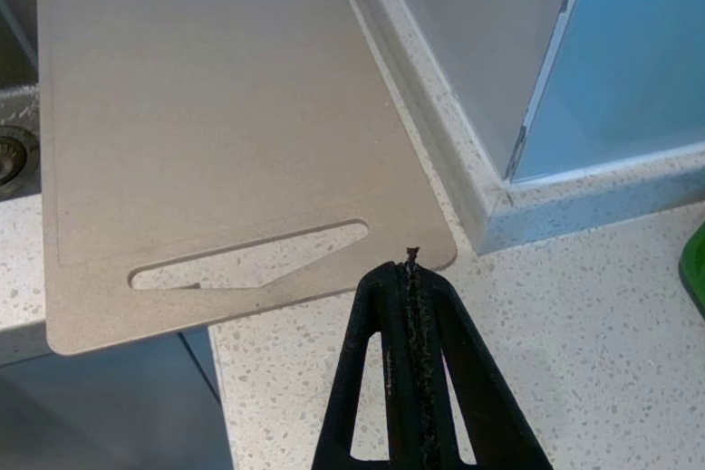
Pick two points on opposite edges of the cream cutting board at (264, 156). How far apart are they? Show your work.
Physical size: about 25.3 cm
Edge pixels: (41, 165), (415, 151)
Size in pixels = sqrt((415 - 41)^2 + (165 - 151)^2) = 374 px
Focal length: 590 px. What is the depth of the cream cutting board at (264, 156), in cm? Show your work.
Depth = focal length * physical size / size in pixels = 590 * 25.3 / 374 = 39.9 cm
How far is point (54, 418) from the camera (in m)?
0.446
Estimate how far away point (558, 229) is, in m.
0.350
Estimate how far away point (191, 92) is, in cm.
42.0
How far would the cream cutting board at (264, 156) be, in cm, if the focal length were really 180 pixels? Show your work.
Depth = focal length * physical size / size in pixels = 180 * 25.3 / 374 = 12.2 cm
